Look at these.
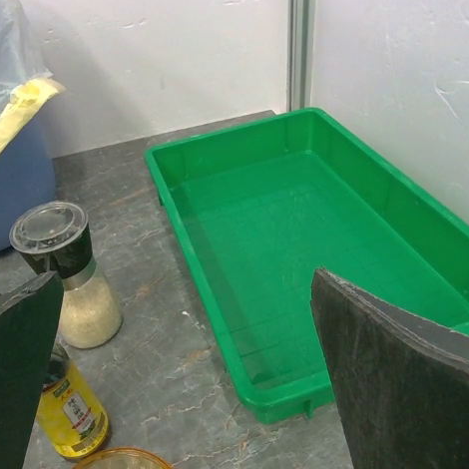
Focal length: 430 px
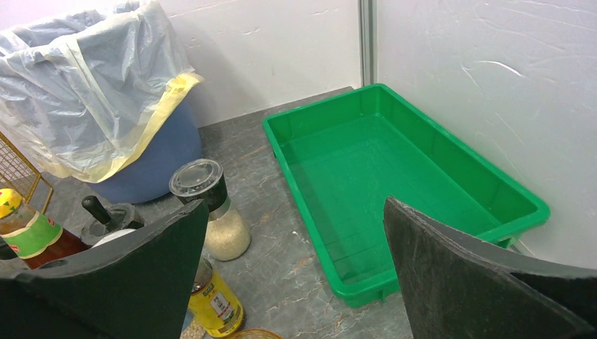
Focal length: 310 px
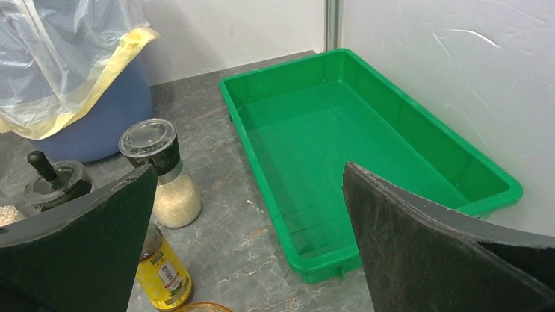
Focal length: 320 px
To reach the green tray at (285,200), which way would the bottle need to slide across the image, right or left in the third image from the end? Right
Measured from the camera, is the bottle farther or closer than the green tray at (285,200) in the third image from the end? Closer
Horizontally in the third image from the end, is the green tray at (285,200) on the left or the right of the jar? Right
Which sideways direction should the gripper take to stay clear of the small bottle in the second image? Right
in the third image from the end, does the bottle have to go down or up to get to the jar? Up
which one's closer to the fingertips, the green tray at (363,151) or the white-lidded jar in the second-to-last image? The white-lidded jar
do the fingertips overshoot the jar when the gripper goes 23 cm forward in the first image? Yes
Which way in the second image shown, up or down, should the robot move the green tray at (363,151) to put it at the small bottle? Down
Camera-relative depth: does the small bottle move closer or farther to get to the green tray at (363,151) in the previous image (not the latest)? Farther
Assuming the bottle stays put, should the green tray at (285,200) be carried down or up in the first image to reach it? Down
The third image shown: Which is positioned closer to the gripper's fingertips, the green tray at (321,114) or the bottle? The bottle
